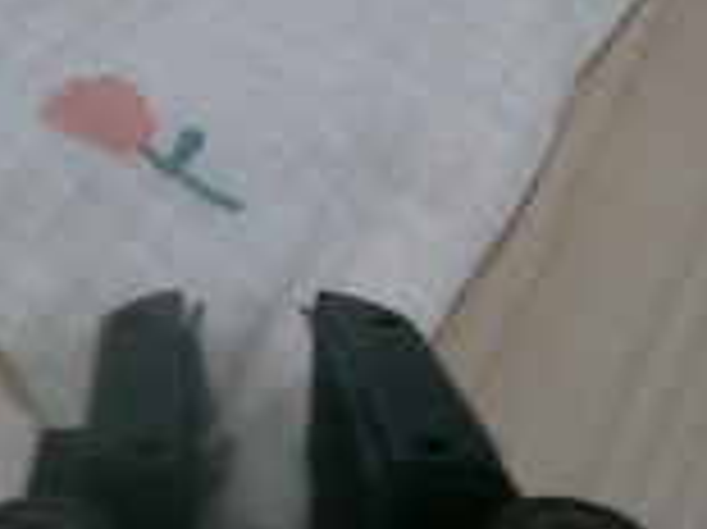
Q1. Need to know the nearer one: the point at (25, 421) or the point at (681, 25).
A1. The point at (25, 421)

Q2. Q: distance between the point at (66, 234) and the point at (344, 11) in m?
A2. 0.063 m

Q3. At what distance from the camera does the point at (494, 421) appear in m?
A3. 0.129 m

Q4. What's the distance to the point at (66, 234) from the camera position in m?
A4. 0.105 m

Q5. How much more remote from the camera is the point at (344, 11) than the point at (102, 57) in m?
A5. 0.024 m

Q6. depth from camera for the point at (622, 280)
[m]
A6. 0.145 m

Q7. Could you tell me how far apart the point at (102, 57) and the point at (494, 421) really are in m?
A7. 0.068 m

